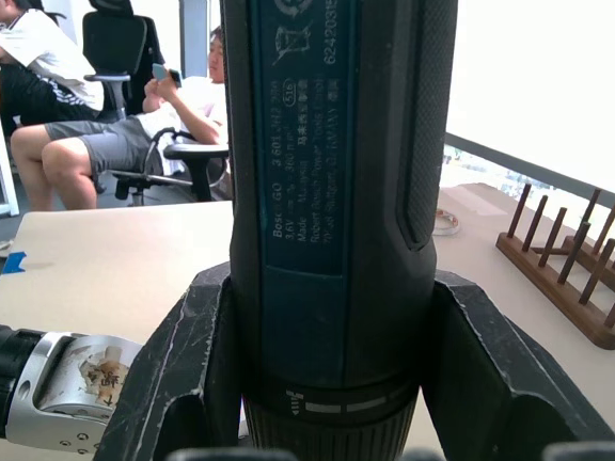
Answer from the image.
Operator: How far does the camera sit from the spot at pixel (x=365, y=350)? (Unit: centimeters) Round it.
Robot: Roughly 7 cm from the viewpoint.
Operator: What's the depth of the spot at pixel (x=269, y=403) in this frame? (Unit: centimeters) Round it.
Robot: Its depth is about 8 cm.
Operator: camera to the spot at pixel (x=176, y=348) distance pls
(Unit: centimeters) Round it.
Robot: It's about 6 cm away.
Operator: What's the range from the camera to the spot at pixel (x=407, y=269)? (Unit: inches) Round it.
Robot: Roughly 3 in from the viewpoint.
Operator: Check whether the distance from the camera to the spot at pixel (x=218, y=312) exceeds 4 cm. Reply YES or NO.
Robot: YES
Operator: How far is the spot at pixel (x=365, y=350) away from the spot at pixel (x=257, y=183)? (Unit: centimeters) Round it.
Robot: Just about 3 cm.
